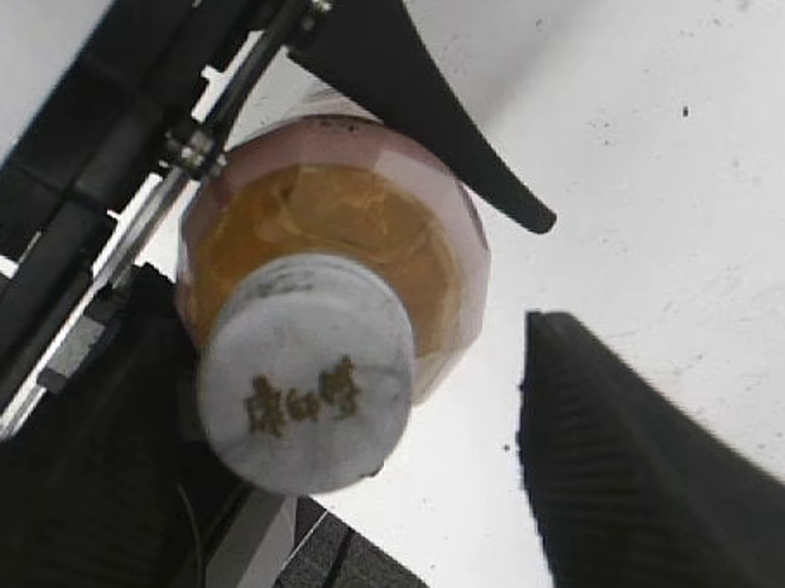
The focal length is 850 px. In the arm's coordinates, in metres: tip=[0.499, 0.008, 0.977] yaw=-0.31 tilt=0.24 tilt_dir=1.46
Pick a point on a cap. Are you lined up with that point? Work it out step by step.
Cap: pixel (308, 365)
Where the gripper would land: (351, 380)
Offset right in the picture ≈ -0.006 m
Offset up in the picture ≈ 0.004 m
Picture right, in the arm's axes = (cos(yaw), sin(yaw)) = (cos(-0.31), sin(-0.31)) = (0.952, -0.305)
Picture up, in the arm's axes = (-sin(yaw), cos(yaw)) = (0.305, 0.952)
Move = offset right × picture right + offset up × picture up = -0.006 × (0.952, -0.305) + 0.004 × (0.305, 0.952) = (-0.004, 0.006) m
Target = tip + move = (0.499, 0.008) + (-0.004, 0.006) = (0.495, 0.014) m
Distance to move = √((-0.004)² + 0.006²) = 0.007 m
Lined up (within 0.02 m)? 0.007 < 0.02, so yes
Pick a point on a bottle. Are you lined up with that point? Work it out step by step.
Bottle: pixel (334, 260)
Where the gripper would land: (351, 380)
Offset right in the picture ≈ -0.003 m
Offset up in the picture ≈ 0.015 m
Picture right, in the arm's axes = (cos(yaw), sin(yaw)) = (cos(-0.31), sin(-0.31)) = (0.952, -0.305)
Picture up, in the arm's axes = (-sin(yaw), cos(yaw)) = (0.305, 0.952)
Move = offset right × picture right + offset up × picture up = -0.003 × (0.952, -0.305) + 0.015 × (0.305, 0.952) = (0.002, 0.015) m
Target = tip + move = (0.499, 0.008) + (0.002, 0.015) = (0.501, 0.023) m
Distance to move = √(0.002² + 0.015²) = 0.015 m
Lined up (within 0.02 m)? 0.015 < 0.02, so yes
